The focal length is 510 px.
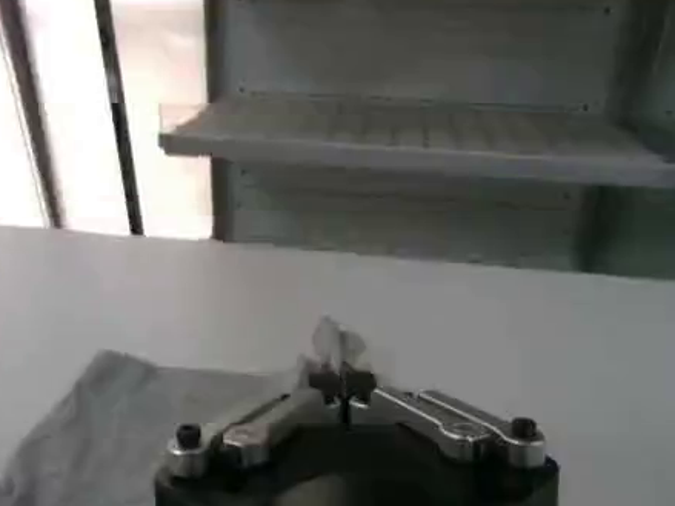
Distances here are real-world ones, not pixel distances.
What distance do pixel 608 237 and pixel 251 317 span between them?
3.553ft

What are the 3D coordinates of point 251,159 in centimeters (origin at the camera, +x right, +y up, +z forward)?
(-15.3, 16.5, 90.7)

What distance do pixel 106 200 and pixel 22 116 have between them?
0.354 meters

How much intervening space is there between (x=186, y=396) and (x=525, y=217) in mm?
1171

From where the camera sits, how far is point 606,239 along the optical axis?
1163mm

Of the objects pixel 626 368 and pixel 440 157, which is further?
pixel 440 157

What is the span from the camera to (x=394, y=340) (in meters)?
0.281

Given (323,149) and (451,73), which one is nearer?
(323,149)

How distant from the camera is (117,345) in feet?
0.880

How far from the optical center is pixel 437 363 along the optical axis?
264 mm

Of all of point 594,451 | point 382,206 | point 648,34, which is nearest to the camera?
point 594,451

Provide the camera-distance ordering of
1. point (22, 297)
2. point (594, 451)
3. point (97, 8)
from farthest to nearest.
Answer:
1. point (97, 8)
2. point (22, 297)
3. point (594, 451)

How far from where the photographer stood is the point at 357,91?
1.206 m

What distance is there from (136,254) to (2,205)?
5.747 ft

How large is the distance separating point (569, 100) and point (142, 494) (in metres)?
1.222

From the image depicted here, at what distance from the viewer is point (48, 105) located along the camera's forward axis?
156.9cm

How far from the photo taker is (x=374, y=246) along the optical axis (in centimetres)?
134.1

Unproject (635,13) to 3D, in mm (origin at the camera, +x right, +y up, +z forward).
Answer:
(613, 491, 1068)

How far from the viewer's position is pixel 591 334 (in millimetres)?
295

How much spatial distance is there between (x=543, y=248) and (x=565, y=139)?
0.397m

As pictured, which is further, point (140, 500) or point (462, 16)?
point (462, 16)

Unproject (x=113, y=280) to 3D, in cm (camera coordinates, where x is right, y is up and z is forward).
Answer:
(-14.7, -1.8, 32.9)

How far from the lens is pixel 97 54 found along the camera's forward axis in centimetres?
147.4
